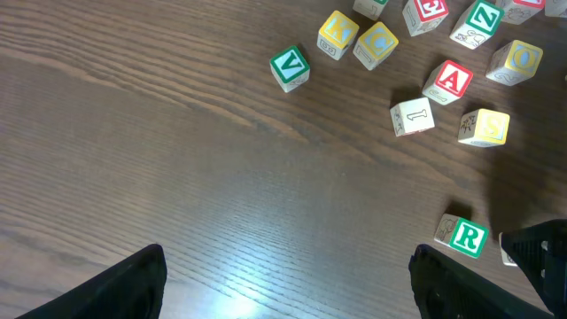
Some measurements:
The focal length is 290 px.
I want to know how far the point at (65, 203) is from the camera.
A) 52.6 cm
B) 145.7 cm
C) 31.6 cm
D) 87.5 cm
C
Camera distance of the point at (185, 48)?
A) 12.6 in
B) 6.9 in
A
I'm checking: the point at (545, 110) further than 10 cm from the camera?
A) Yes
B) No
A
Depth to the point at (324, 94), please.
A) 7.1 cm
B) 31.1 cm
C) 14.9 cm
B
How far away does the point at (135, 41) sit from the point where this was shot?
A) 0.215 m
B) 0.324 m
B
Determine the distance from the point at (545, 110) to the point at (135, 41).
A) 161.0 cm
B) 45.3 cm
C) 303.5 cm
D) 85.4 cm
B
